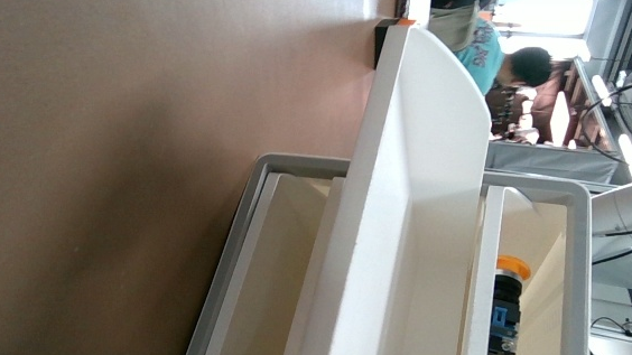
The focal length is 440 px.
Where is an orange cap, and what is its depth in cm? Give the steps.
Pixel: (508, 262)
Endpoints: (498, 258), (531, 273)
Size in the image = √((531 - 498)² + (273 - 258)²) = 36 px
Physical size ≈ 2.9 cm
Distance from the camera = focal length · physical size / size in the image = 440 · 2.9 / 36 = 35.4 cm
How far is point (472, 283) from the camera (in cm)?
32.6
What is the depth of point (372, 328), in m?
0.268
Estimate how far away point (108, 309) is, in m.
0.262
